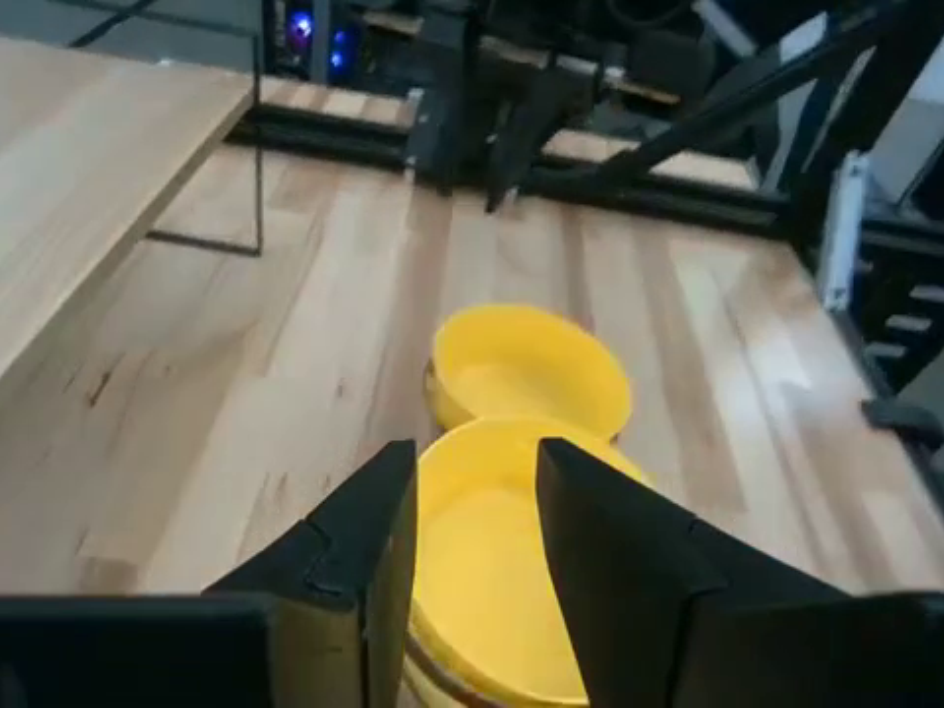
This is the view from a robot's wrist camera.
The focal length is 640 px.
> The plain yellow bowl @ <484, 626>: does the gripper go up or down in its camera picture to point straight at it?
The answer is down.
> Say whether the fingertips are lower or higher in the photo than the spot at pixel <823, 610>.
In the photo, the fingertips appear higher than the spot at pixel <823, 610>.
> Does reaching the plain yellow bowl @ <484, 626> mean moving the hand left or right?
Right, no doubt.
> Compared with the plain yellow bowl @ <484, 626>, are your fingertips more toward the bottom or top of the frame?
The fingertips are nearer the top of the frame than the plain yellow bowl @ <484, 626>.
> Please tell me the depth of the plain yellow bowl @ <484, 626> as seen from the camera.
Around 26.0 centimetres.
